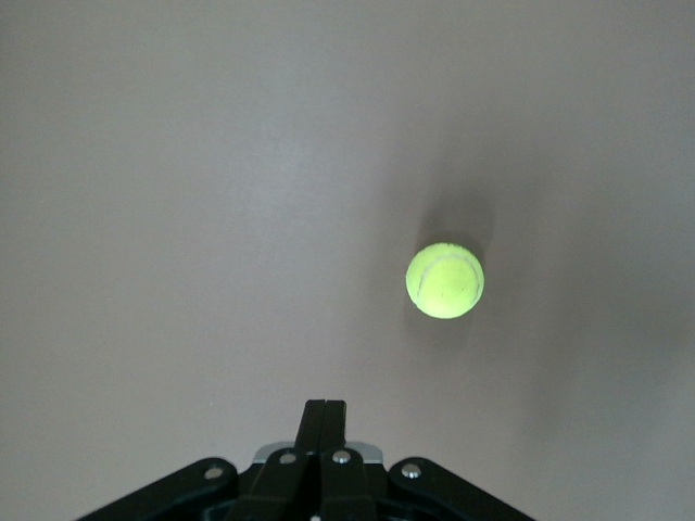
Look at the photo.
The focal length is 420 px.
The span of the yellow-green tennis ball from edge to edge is 6 centimetres.
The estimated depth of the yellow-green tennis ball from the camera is 34 centimetres.
